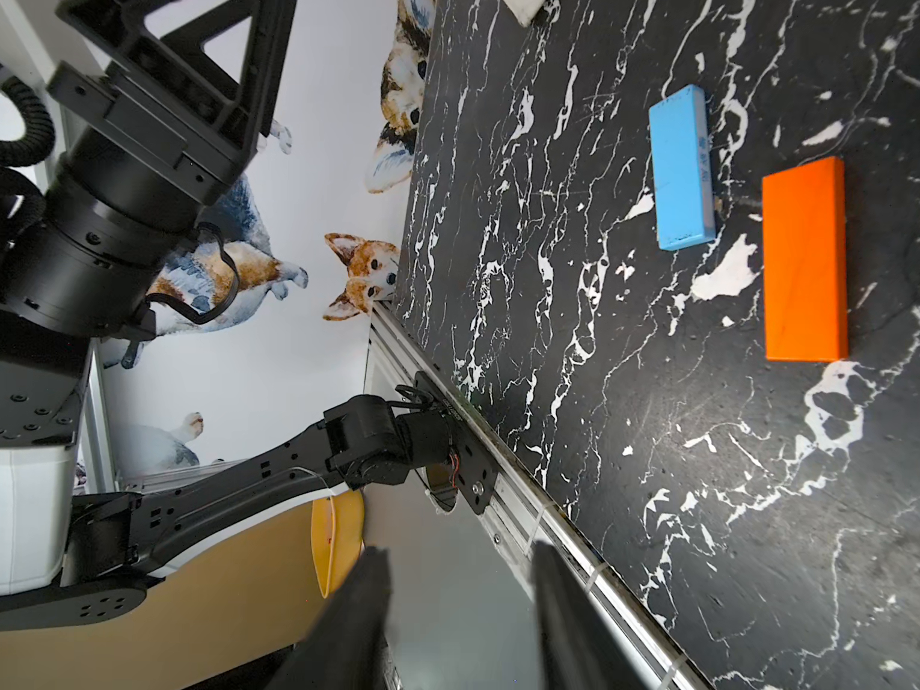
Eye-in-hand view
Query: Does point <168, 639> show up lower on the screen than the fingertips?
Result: Yes.
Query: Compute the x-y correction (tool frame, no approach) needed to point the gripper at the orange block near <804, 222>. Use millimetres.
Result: Translate 165 millimetres right and 46 millimetres up.
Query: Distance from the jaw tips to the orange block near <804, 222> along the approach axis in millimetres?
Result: About 136 millimetres along the axis.
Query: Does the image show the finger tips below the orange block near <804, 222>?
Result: Yes.
